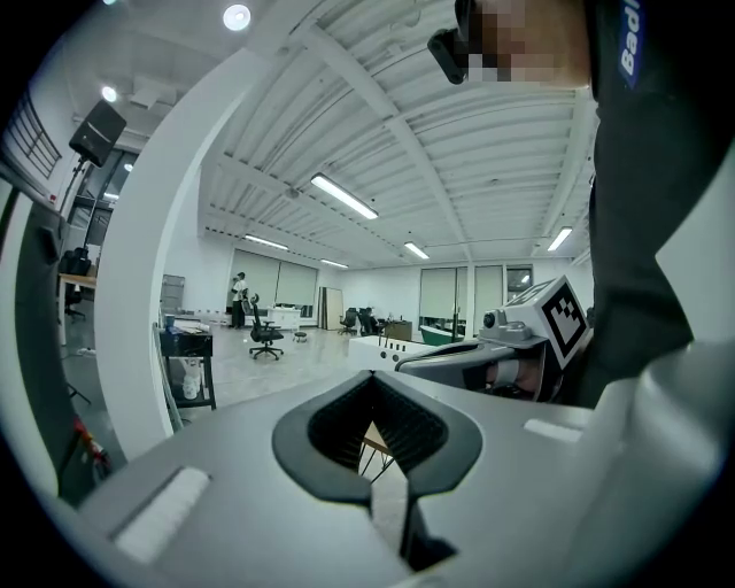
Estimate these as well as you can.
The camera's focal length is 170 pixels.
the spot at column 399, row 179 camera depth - 2.140 metres
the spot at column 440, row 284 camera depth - 4.883 metres
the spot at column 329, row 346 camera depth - 4.229 metres
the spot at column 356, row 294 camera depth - 5.325 metres
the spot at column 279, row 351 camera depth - 3.184 metres
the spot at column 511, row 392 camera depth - 0.125 metres
